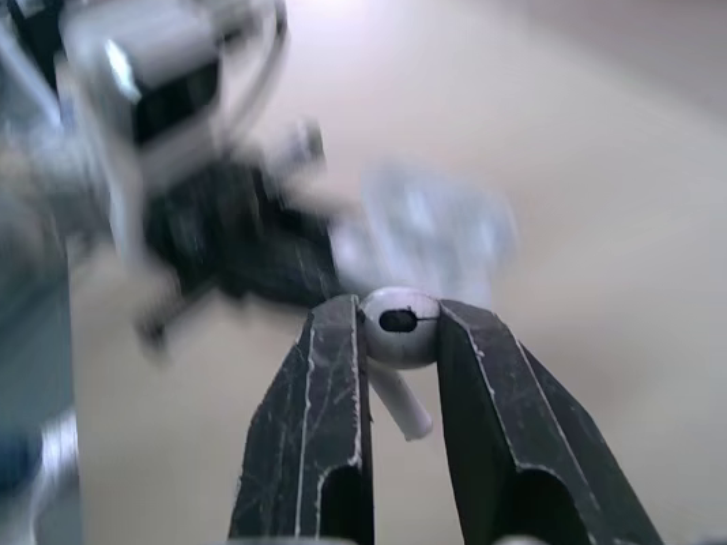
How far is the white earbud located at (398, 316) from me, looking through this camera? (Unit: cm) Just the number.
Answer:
9.3
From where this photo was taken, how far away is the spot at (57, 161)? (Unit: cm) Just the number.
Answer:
24.3
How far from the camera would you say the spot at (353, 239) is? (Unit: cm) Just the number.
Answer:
17.7
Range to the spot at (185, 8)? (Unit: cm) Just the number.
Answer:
16.6
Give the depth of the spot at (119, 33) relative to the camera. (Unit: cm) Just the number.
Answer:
16.1
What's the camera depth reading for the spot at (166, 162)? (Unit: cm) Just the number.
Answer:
19.9
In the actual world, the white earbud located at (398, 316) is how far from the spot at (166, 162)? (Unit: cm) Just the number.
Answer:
14.1
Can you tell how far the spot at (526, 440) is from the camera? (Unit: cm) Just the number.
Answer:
6.2
